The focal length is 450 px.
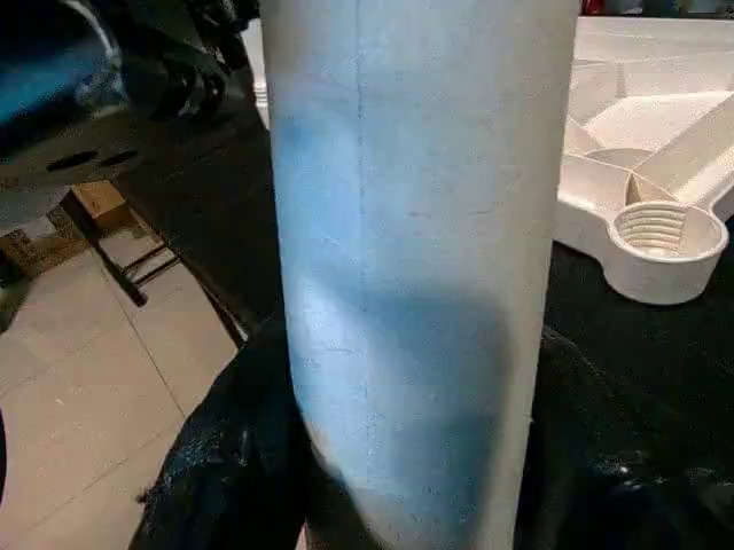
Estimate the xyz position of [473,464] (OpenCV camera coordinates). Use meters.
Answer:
(0.017, 0.028, 0.068)

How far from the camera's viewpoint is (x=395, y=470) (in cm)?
6.7

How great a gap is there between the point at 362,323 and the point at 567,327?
0.260 metres

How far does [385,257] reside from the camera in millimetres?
57

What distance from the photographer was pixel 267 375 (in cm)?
7.4

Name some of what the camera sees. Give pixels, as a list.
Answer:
- open round socket (657, 229)

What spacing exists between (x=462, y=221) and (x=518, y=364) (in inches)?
0.99

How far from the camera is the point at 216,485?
0.060m

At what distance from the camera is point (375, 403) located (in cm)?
6.4

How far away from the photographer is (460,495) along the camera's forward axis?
0.228 feet

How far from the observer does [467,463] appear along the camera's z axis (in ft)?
0.222

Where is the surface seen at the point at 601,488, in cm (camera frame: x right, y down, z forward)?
(3.3, 2.9, 6.2)

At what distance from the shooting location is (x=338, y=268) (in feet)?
0.198

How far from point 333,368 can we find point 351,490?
0.022 m
